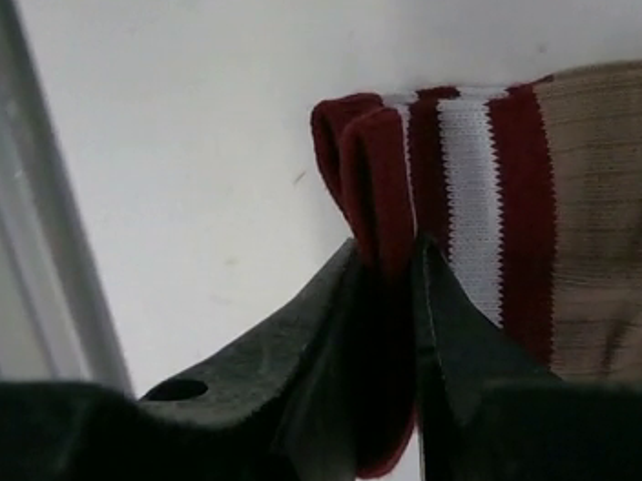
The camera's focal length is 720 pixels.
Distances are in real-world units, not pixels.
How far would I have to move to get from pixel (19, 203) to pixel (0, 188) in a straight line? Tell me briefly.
roughly 0.7 centimetres
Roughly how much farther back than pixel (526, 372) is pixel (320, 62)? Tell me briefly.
Approximately 8.2 centimetres.
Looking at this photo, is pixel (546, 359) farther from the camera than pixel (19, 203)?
no
